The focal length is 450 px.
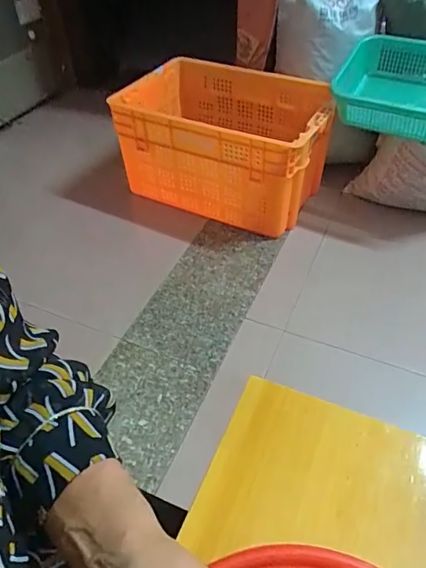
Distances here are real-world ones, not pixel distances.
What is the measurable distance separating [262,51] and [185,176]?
57.3 centimetres

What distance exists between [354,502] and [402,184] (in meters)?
1.160

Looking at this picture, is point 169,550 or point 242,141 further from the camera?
point 242,141

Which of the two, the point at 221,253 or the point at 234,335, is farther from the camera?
the point at 221,253

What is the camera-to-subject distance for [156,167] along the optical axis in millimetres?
1307

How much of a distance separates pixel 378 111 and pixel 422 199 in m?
0.320

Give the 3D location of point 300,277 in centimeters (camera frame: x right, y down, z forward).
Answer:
(24.0, -1.9, 124.4)

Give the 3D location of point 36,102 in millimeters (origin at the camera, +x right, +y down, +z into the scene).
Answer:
(-745, -768, 1916)

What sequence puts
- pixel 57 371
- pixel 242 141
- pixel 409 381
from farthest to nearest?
1. pixel 242 141
2. pixel 409 381
3. pixel 57 371

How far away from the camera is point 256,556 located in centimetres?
28.9

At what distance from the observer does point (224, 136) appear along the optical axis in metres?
1.149

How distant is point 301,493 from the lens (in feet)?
1.121

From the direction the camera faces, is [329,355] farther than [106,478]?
Yes

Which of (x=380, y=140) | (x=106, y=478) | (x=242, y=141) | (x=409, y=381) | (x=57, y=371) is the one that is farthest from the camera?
(x=380, y=140)

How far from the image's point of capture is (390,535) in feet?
1.046

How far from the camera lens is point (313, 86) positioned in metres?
1.339

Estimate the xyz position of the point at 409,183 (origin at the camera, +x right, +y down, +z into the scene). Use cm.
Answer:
(56.3, -29.0, 129.0)

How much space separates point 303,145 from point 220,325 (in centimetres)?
49.8

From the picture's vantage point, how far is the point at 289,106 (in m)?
1.432

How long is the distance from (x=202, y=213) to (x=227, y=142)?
29.4cm

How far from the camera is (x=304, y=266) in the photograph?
1.259m

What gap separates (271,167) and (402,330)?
1.945 ft

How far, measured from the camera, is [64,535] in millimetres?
271
